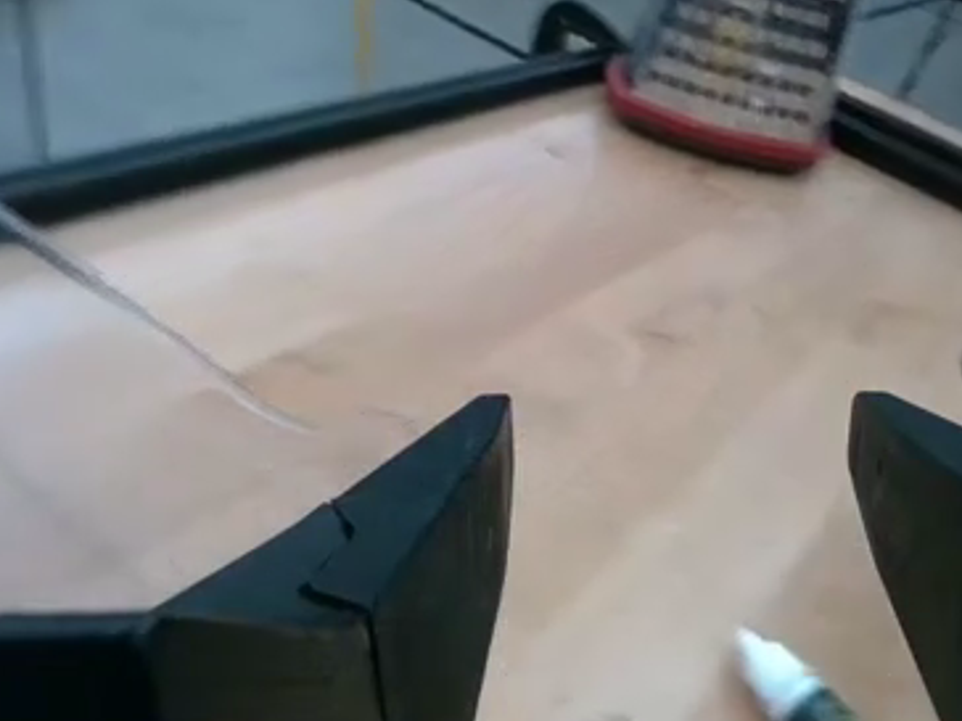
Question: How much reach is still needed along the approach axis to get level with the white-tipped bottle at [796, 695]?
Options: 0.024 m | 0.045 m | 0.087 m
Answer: 0.087 m

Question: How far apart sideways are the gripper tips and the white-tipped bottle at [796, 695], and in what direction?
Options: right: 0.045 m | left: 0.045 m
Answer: right: 0.045 m

